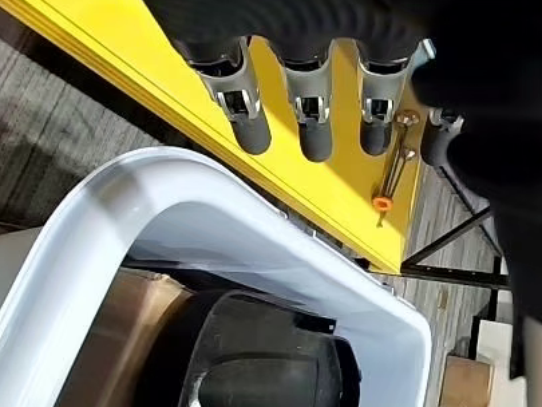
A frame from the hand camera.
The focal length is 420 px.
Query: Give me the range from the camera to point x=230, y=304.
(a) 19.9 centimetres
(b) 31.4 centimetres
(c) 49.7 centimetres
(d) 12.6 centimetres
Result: (b) 31.4 centimetres
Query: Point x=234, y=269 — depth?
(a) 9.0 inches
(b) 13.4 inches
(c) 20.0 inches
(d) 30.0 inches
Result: (b) 13.4 inches
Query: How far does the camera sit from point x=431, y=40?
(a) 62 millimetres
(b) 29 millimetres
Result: (a) 62 millimetres
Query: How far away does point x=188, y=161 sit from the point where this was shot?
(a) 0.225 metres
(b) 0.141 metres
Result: (a) 0.225 metres
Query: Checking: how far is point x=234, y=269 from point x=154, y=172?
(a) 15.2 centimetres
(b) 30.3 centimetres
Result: (a) 15.2 centimetres
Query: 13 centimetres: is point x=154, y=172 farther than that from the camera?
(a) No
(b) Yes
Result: (b) Yes
